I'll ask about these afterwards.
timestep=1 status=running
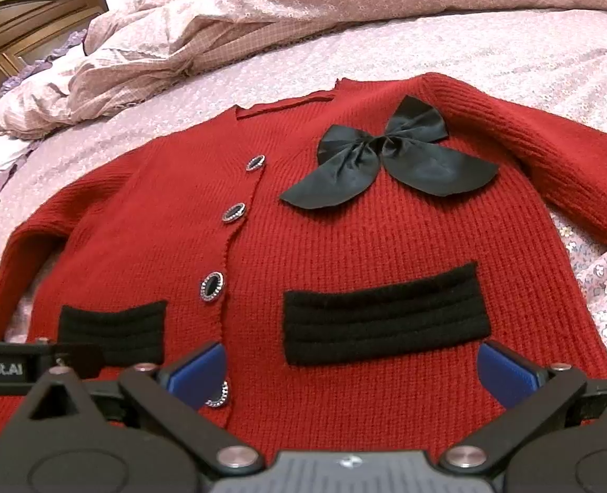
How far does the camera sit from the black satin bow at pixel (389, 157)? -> 30.4 cm from the camera.
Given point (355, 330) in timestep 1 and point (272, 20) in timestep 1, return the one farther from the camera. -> Point (272, 20) in timestep 1 is the more distant one.
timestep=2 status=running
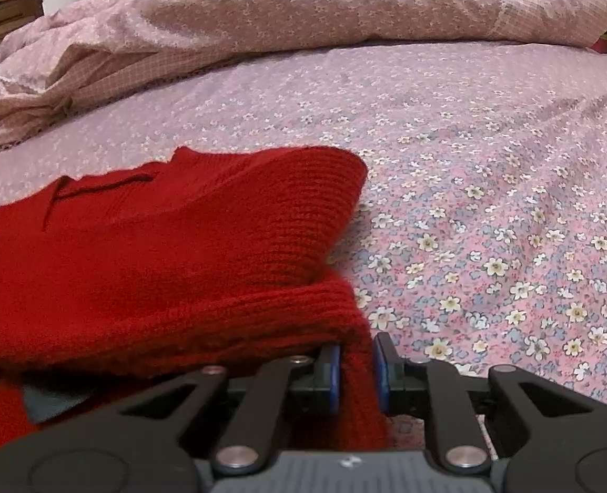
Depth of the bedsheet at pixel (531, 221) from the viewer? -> Estimated at 19.5 cm.
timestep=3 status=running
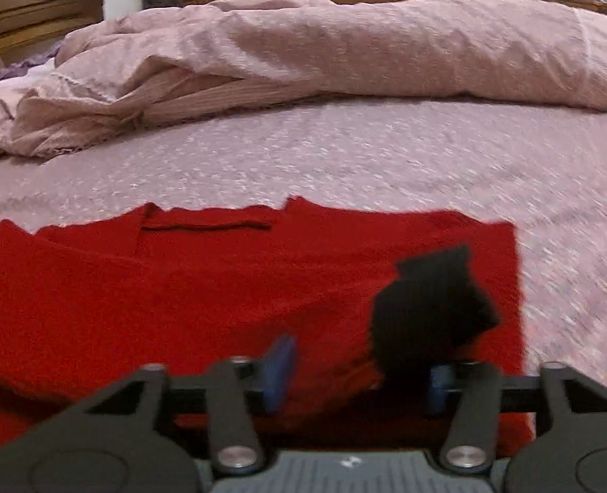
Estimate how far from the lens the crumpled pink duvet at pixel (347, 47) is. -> 53.1 cm.
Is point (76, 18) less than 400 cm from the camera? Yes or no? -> yes
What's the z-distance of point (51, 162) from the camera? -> 57.5 cm, roughly.
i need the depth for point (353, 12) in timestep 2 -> I'd say 52.0 cm.
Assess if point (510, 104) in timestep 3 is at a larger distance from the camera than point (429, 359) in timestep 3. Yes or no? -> yes
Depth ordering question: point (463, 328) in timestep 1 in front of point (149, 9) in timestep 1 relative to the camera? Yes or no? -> yes
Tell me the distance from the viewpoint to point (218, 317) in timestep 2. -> Somewhere near 12.3 cm.
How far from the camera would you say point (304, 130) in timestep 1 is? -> About 38.3 cm.
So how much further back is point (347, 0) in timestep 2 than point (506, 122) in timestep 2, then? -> Point (347, 0) in timestep 2 is 21.8 cm farther back.
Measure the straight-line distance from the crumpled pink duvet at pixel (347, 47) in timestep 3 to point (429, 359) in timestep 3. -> It comes to 53.9 cm.
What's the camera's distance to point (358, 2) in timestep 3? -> Approximately 190.3 cm.
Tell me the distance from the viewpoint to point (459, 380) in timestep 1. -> I'd estimate 18.3 cm.
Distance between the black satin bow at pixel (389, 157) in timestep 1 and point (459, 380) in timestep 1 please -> Estimated: 18.7 cm.
